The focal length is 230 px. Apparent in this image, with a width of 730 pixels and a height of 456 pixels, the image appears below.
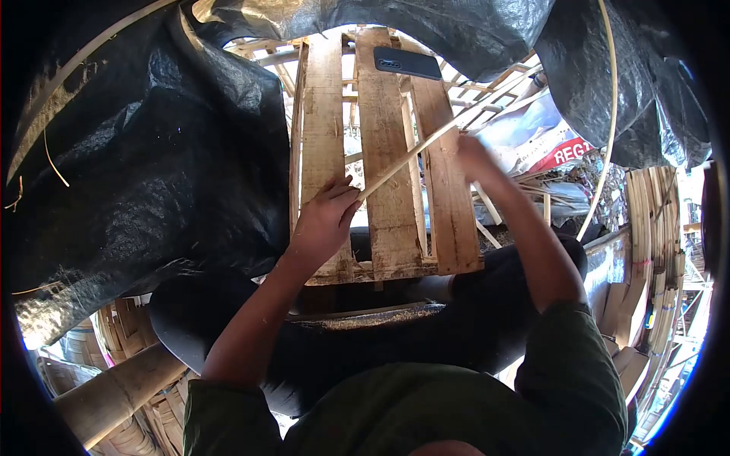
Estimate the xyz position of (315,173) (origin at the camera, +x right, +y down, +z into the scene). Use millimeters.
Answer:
(-81, -83, 390)

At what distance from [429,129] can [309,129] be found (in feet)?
0.754

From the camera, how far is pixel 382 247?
38.3 centimetres

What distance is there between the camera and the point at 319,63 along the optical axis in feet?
1.382

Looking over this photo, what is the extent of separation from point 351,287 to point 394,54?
0.681 metres

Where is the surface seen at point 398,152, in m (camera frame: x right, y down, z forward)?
(0.067, -0.128, 0.415)

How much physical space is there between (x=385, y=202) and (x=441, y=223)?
4.26 inches

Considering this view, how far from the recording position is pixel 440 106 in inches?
17.32

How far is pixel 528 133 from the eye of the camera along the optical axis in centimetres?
58.9

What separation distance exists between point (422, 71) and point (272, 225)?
2.021ft

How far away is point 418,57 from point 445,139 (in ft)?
0.740

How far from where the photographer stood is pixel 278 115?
49.7 cm

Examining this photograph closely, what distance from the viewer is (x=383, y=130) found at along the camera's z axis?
0.418 meters

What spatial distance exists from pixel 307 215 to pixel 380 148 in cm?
19.2

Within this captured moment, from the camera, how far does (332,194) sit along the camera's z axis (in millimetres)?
338

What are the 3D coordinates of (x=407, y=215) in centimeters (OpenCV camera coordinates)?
(7.9, -1.1, 40.1)

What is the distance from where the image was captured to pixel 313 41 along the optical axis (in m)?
0.431

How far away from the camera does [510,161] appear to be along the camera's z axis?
744 millimetres
